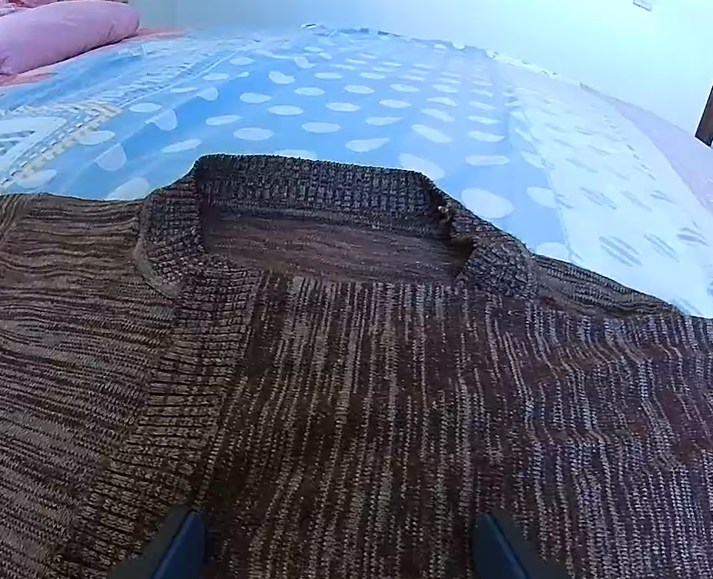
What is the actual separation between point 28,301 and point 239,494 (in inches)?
5.25

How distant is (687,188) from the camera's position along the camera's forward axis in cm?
44.7

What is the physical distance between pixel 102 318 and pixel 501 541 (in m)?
0.155

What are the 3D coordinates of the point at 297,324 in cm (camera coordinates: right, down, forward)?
(-2.0, 1.2, 16.0)

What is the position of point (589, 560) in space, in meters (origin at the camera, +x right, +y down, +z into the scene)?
(0.063, 0.068, 0.099)

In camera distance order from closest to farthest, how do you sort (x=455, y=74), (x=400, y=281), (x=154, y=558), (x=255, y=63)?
(x=154, y=558) < (x=400, y=281) < (x=255, y=63) < (x=455, y=74)

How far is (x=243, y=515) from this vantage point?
0.104 metres

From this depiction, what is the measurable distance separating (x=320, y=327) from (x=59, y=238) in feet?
0.500

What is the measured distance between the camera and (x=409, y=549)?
0.328 feet

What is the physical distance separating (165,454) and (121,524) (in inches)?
0.96

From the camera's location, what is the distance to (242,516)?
0.342 feet

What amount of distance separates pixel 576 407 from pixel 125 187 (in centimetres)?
26.9

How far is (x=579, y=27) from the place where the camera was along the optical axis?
1.631m

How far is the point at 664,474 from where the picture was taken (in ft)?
0.400

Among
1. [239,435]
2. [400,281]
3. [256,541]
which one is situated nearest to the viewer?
[256,541]

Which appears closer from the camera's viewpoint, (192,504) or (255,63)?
(192,504)

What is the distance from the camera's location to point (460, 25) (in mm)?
1757

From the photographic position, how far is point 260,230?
22.0 centimetres

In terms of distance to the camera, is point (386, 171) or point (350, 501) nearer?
point (350, 501)

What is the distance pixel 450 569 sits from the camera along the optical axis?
0.316 feet

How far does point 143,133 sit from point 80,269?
19.9 centimetres

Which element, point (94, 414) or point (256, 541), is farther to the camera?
point (94, 414)

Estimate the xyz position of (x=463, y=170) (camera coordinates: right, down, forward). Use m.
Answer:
(0.072, -0.083, 0.312)
